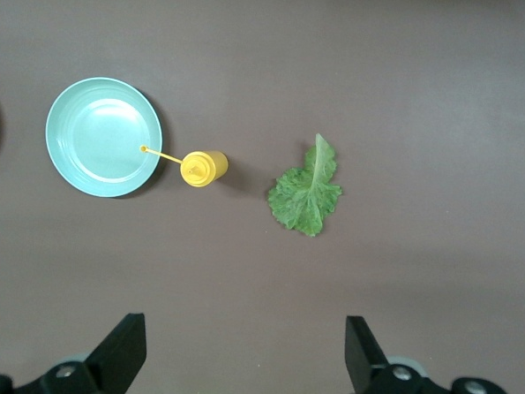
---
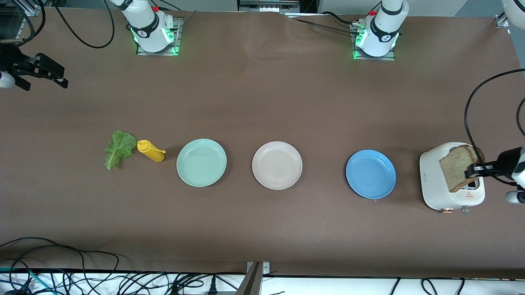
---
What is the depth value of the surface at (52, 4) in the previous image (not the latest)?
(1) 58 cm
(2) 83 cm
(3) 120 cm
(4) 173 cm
1
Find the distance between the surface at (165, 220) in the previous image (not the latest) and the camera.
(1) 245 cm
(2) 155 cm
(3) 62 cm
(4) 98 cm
3
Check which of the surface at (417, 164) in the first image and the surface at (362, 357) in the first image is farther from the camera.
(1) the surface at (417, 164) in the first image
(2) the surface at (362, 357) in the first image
1
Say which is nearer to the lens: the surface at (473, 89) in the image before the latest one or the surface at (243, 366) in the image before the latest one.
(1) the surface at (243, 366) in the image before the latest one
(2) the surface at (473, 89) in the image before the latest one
2
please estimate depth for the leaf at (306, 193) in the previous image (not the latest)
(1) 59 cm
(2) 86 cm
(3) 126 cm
1
